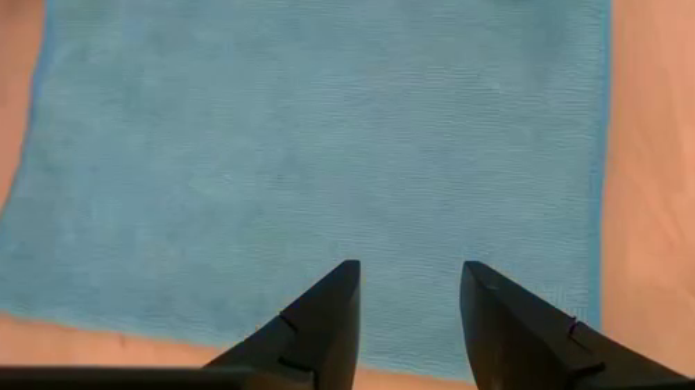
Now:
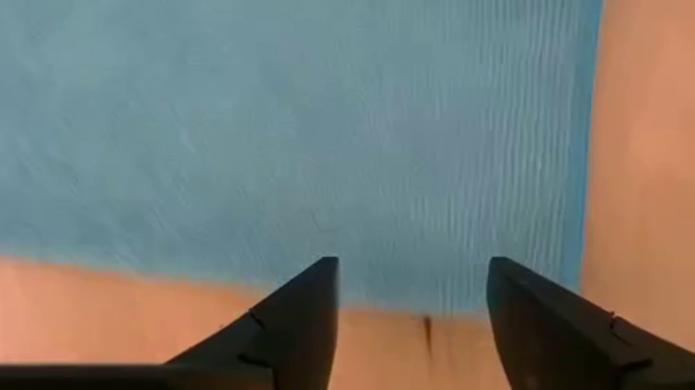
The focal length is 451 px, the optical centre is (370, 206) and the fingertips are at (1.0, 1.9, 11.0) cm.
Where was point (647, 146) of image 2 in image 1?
[638, 262]
